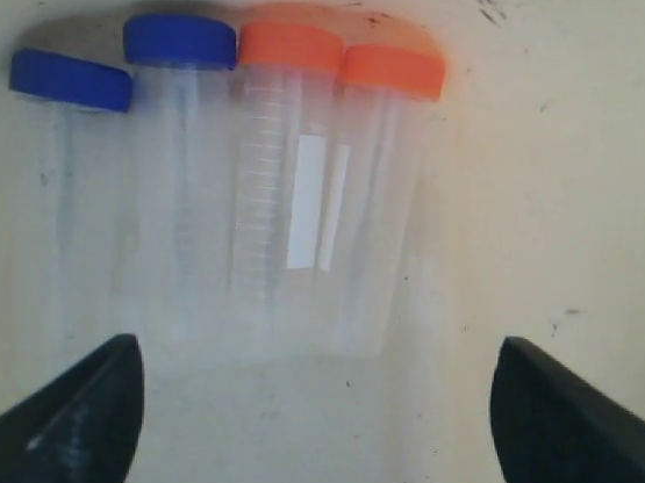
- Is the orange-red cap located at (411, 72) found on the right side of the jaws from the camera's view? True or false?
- True.
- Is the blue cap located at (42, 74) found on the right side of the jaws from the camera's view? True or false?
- False.
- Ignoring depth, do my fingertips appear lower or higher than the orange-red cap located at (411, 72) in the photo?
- Lower.
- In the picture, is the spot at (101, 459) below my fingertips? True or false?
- True.
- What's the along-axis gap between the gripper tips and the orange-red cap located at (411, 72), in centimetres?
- 9.4 cm.
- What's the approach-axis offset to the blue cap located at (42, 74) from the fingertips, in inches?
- 2.8 in.
